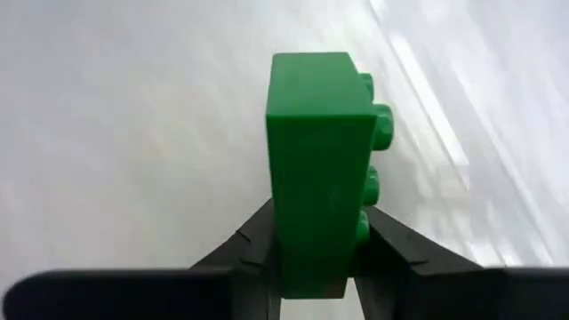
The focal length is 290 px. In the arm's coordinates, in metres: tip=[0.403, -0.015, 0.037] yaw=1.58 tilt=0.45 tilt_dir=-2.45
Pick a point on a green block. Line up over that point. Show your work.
Green block: pixel (319, 169)
Spot straight below the gripper: (311, 208)
Error right in the picture ≈ 0.011 m
Error up in the picture ≈ 0.018 m
Picture right, in the arm's axes = (cos(yaw), sin(yaw)) = (cos(1.58), sin(1.58)) = (-0.009, 1.000)
Picture up, in the arm's axes = (-sin(yaw), cos(yaw)) = (-1.000, -0.009)
Move = error right · picture right + error up · picture up = 0.011 · (-0.009, 1.000) + 0.018 · (-1.000, -0.009) = (-0.018, 0.011) m
Goal = tip + move = (0.403, -0.015) + (-0.018, 0.011) = (0.385, -0.004) m
Length of the move = √((-0.018)² + 0.011²) = 0.021 m
Lined up before moving (within 0.02 m)? 0.021 ≥ 0.02, so no
